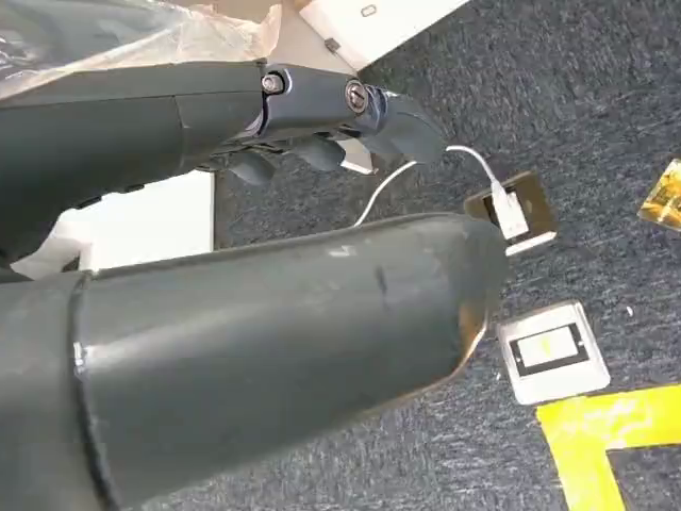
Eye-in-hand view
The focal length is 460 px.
Prompt: For this image, determine the depth of the point at (389, 487). (Unit: m) Round it. Answer in a sentence.
Response: I'd say 0.67 m.

Prompt: How far is the point at (624, 350) from me, looking through this camera (m)? Round it. Tell me briefly.
Response: Close to 0.55 m.

Prompt: Tell me how far it is between the point at (268, 193) and the point at (389, 487). (Unit: m) Round it. Tell me briefly.
Response: Roughly 0.63 m in a straight line.

Prompt: What's the distance to the point at (577, 262) from the camera position (m)? Round it. Tell me briefly.
Response: 0.61 m or so.

